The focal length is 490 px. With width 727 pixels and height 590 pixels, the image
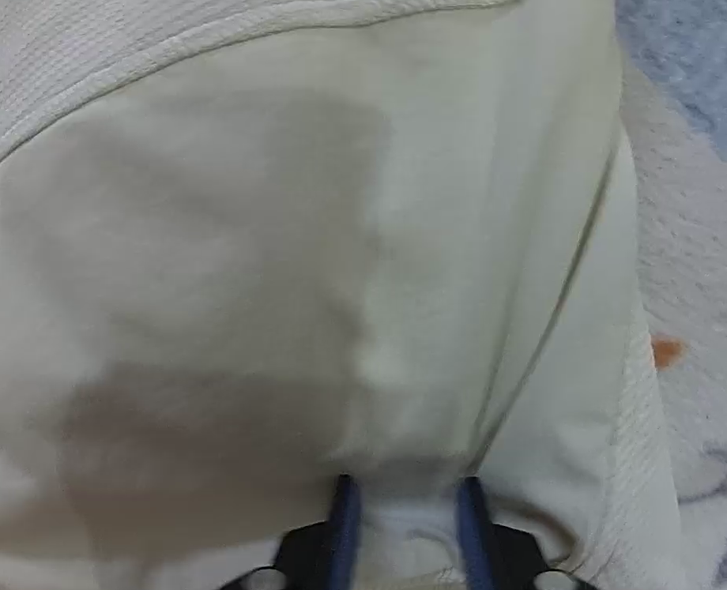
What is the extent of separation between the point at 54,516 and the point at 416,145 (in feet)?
0.44

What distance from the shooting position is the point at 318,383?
0.10 m

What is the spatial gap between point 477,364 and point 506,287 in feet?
0.06

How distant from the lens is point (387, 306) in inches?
3.95

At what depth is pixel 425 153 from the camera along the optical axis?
96 mm

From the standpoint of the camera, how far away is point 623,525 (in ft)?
0.32

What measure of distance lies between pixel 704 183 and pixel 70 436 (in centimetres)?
17.4

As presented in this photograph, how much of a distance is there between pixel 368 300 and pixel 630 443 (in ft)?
0.23

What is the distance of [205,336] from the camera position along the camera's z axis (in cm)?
10.2

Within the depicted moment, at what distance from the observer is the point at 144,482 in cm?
10.6

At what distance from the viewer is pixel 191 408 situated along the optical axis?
104 mm

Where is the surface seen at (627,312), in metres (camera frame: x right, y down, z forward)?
(0.058, 0.002, 0.097)

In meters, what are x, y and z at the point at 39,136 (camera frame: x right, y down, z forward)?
(-0.080, -0.043, 0.096)

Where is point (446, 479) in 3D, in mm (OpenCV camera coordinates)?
(19, 43, 106)

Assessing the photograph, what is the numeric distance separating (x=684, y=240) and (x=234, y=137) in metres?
0.11

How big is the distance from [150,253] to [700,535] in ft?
0.55

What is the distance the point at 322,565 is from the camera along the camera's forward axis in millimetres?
78

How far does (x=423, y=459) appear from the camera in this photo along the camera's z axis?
0.10m
